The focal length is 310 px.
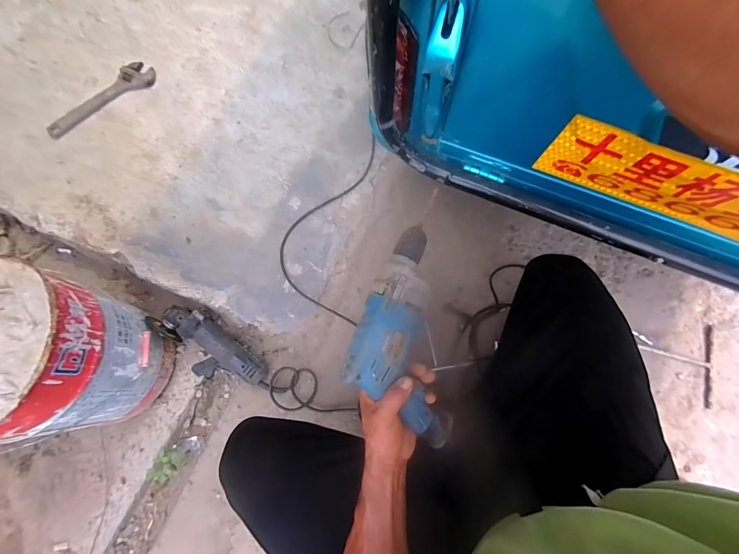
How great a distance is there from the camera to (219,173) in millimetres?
811

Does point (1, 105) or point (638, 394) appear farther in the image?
point (1, 105)

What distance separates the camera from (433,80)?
32.4 cm

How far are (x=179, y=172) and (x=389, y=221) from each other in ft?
1.836

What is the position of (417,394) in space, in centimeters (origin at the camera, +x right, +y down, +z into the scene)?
(6.6, 16.0, 42.2)

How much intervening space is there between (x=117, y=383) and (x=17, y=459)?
0.485m

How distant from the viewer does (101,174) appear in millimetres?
777

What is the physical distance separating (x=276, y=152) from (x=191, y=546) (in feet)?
3.190

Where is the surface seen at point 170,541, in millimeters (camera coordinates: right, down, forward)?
(-462, 614, 720)

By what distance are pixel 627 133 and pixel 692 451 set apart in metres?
0.814

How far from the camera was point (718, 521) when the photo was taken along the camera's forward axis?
0.187 meters

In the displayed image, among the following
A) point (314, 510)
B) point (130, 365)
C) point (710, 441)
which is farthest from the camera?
point (710, 441)

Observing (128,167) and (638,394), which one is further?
(128,167)

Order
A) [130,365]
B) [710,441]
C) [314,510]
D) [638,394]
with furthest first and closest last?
1. [710,441]
2. [130,365]
3. [314,510]
4. [638,394]

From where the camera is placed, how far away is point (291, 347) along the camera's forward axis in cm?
80.6

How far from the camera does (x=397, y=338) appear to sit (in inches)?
15.61

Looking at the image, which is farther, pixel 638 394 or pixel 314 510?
pixel 314 510

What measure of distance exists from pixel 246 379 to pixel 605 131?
0.797m

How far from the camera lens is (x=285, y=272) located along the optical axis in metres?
0.805

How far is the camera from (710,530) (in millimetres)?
187

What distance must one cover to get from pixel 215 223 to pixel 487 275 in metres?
0.713

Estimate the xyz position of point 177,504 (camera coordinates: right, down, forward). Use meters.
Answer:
(-0.457, 0.541, 0.740)

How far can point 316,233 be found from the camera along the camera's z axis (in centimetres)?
83.7
